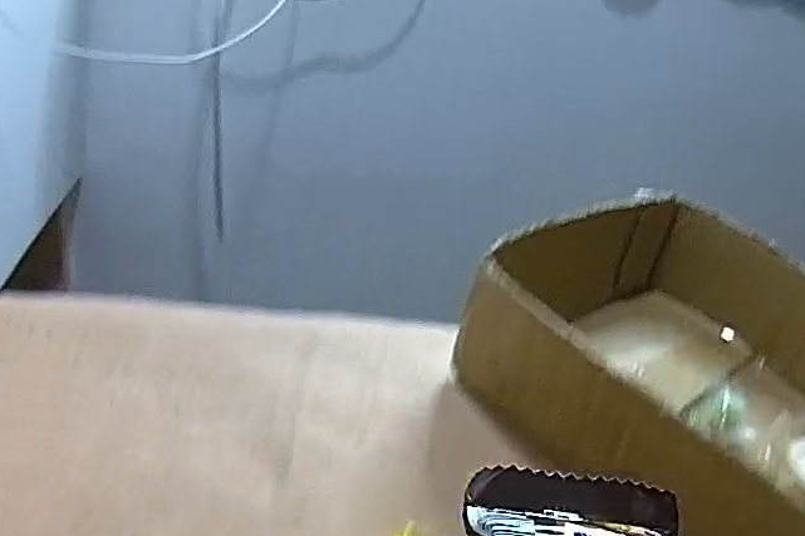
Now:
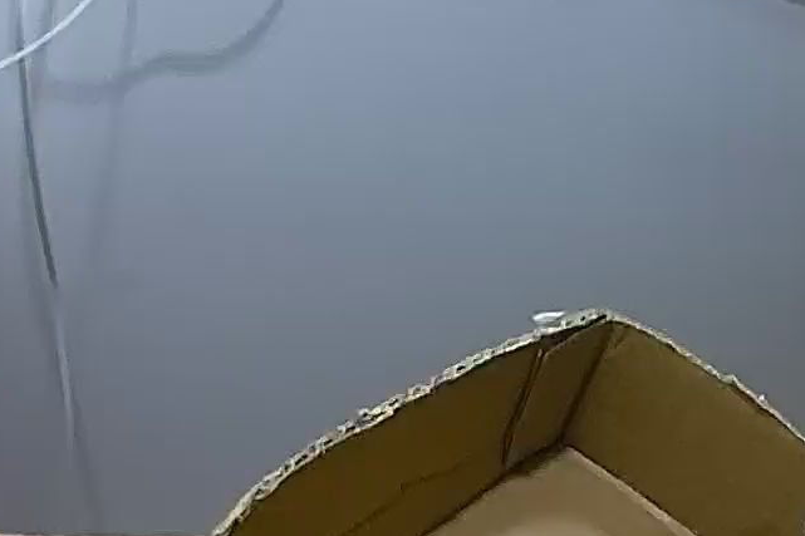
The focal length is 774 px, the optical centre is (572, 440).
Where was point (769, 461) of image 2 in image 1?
[781, 282]
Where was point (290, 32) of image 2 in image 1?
[421, 44]
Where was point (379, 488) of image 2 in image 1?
[555, 274]
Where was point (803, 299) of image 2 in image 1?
out of view
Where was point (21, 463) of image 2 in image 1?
hidden
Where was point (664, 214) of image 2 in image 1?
[708, 189]
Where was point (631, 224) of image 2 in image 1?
hidden
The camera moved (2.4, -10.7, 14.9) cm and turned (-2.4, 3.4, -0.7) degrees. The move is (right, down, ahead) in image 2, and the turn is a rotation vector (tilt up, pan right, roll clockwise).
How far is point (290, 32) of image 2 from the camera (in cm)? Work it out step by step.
In image 1: (421, 44)
Lens distortion: too large to triangulate
Depth ≈ 44.5 cm
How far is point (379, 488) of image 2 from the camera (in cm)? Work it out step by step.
In image 1: (555, 274)
Lens distortion: small
With the camera's turn undone = (555, 274) rotated by (2.4, -3.4, 0.7) degrees = (511, 239)
Shift in y = 239 - 488 = -249 px
Pixels from centre = 239 - 440 = -201 px
Depth = (focal length × move down - pixels from centre × move ahead) / shift = (774 × (-10.7) - (-201) × 14.9) / (-249) = (-8281.8 - (-2994.9)) / (-249) = -5286.9 / (-249) = 21.2 cm
